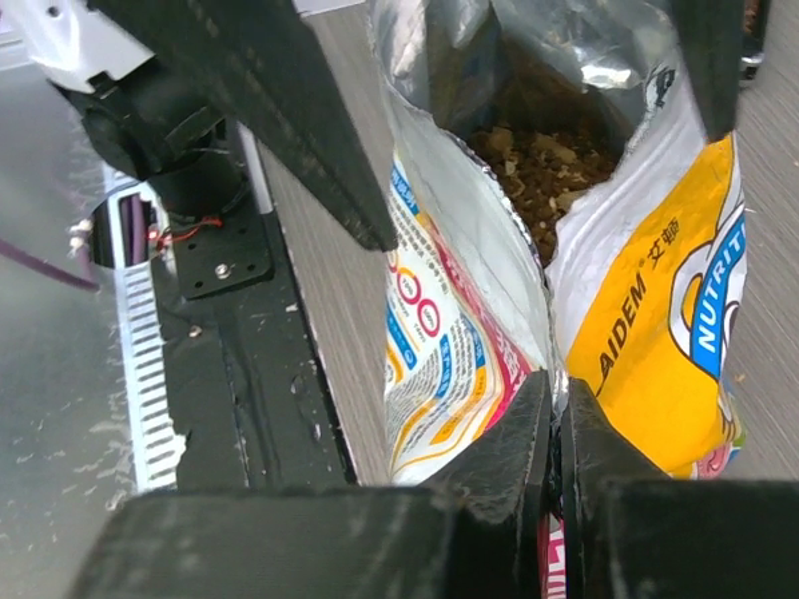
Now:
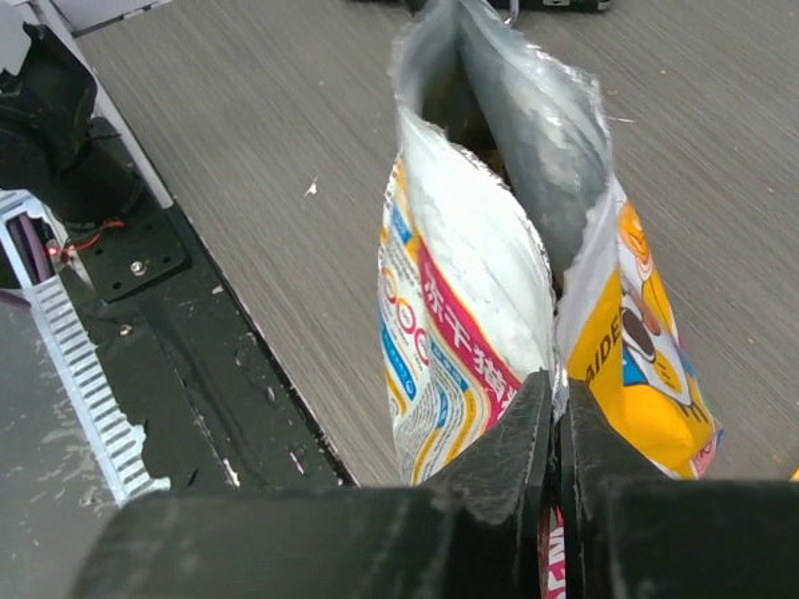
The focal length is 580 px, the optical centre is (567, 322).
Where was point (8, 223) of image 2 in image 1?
[121, 201]
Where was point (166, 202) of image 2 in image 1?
[266, 208]
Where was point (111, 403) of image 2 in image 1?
[162, 405]
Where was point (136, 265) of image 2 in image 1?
[222, 267]
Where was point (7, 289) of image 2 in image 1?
[102, 266]
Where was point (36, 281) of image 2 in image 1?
[129, 263]
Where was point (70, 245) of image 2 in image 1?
[168, 234]
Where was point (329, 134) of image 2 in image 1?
hidden
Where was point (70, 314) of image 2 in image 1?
[149, 304]
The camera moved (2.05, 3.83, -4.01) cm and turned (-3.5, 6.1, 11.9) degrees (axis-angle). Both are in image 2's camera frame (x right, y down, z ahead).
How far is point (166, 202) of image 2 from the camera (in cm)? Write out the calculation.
In image 1: (266, 208)
Lens distortion: small
Without the rotation = (266, 208) rotated by (3.5, -6.1, -11.9) degrees = (156, 239)
Parallax in y = 239 - 202 = 37 px
Pixels from centre = 239 - 322 = -83 px
Depth = (focal length * move down - pixels from centre * move ahead) / parallax = (580 * 3.83 - (-83) * (-4.01)) / 37 = (2221.4 - 332.83) / 37 = 1888.57 / 37 = 51.0 cm
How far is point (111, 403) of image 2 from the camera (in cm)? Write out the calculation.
In image 1: (162, 405)
Lens distortion: small
Without the rotation = (162, 405) rotated by (3.5, -6.1, -11.9) degrees = (93, 469)
Parallax in y = 469 - 403 = 66 px
Pixels from centre = 469 - 322 = 147 px
Depth = (focal length * move down - pixels from centre * move ahead) / parallax = (580 * 3.83 - 147 * (-4.01)) / 66 = (2221.4 - (-589.47)) / 66 = 2810.87 / 66 = 42.6 cm
